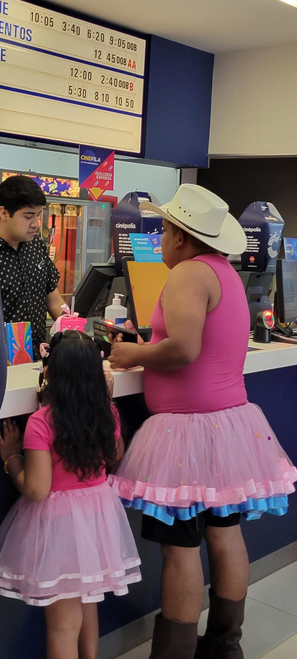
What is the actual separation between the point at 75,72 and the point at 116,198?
3.92ft

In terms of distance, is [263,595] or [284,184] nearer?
[263,595]

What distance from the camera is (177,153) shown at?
6.18 meters

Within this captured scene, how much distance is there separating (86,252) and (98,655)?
3455mm

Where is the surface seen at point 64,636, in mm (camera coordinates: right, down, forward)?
(-234, 847, 2267)

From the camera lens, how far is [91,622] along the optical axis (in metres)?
2.44

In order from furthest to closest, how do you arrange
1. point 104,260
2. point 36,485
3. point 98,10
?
point 104,260 → point 98,10 → point 36,485

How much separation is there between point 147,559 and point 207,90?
4400mm

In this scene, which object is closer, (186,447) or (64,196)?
(186,447)

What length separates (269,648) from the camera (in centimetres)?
305

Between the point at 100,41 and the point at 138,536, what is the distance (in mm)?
3662

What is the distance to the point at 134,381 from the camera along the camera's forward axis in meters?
2.67

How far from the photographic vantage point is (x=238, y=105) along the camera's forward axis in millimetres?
6232

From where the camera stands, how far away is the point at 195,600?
2.57 m

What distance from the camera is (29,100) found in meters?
4.95

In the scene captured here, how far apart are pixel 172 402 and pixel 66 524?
21.6 inches

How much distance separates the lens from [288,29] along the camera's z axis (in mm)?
5401

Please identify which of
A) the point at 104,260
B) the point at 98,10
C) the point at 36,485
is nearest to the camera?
the point at 36,485

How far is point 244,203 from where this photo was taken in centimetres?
659

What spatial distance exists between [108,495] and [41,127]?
3304mm

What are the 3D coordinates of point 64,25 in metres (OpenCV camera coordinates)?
(-0.55, -1.98, 5.07)

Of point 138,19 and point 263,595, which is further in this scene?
point 138,19

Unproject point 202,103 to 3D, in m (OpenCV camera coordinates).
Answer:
(0.44, -1.83, 6.34)
